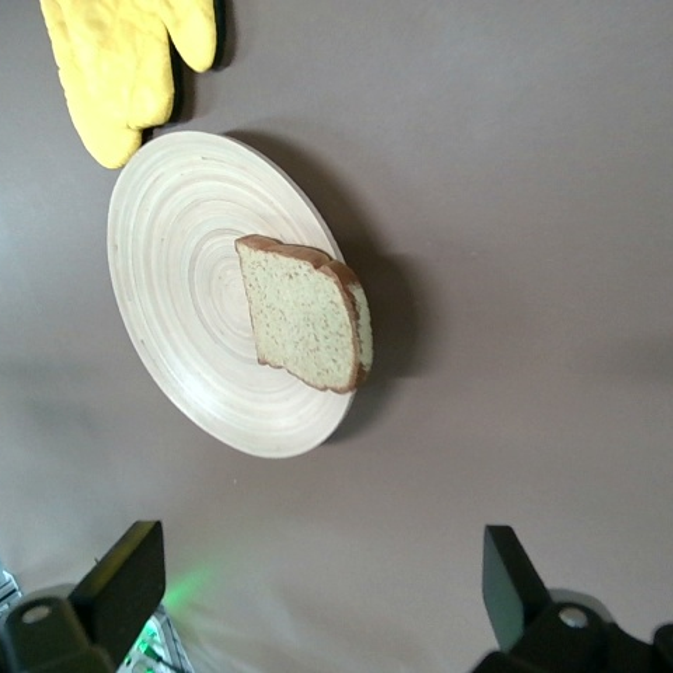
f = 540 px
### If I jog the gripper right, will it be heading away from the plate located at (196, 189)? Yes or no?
yes

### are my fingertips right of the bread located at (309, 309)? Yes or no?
yes

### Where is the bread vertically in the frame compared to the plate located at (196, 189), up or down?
down

